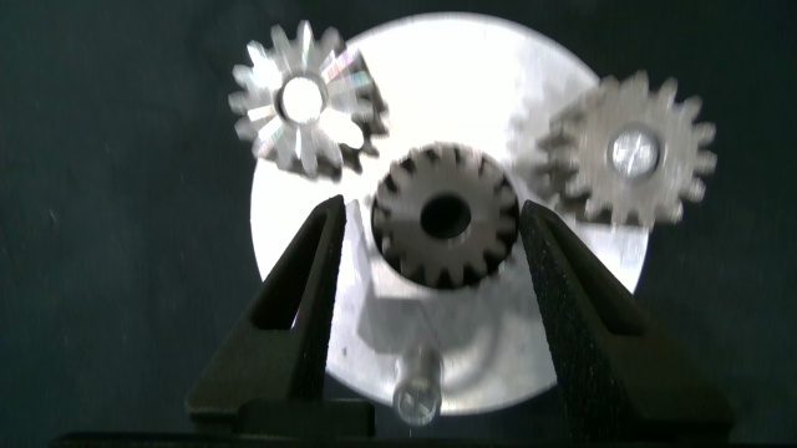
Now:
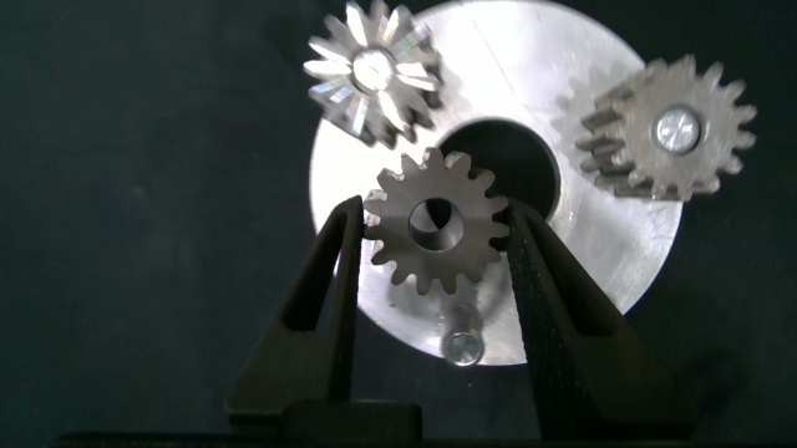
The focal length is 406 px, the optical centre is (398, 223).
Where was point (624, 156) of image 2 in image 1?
[579, 181]
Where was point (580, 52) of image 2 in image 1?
[532, 70]
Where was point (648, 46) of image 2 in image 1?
[602, 61]
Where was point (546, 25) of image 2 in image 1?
[493, 42]
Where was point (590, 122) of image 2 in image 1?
[547, 143]
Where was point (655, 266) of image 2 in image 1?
hidden
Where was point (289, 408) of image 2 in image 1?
on the gripper
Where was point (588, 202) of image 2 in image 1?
hidden
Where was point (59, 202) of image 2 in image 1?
out of view
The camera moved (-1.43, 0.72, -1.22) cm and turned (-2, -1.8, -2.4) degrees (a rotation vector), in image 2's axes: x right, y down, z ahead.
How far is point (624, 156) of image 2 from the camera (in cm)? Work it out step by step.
In image 1: (579, 181)
Lens distortion: small
Corrected for the turn = (579, 181) rotated by (2, 1.8, 2.4) degrees = (597, 174)
Parallax in x = 597 - 624 = -27 px
Pixels from centre = 597 - 398 = 199 px
Depth = (focal length * move right - pixels from centre * move ahead) / parallax = (406 * (-1.43) - 199 * (-1.22)) / (-27) = (-580.58 - (-242.78)) / (-27) = -337.8 / (-27) = 12.5 cm
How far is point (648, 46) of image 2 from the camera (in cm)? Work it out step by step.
In image 1: (602, 61)
Lens distortion: small
Corrected for the turn = (602, 61) rotated by (2, 1.8, 2.4) degrees = (629, 51)
Parallax in x = 629 - 648 = -19 px
Pixels from centre = 629 - 398 = 231 px
Depth = (focal length * move right - pixels from centre * move ahead) / parallax = (406 * (-1.43) - 231 * (-1.22)) / (-19) = (-580.58 - (-281.82)) / (-19) = -298.76 / (-19) = 15.7 cm
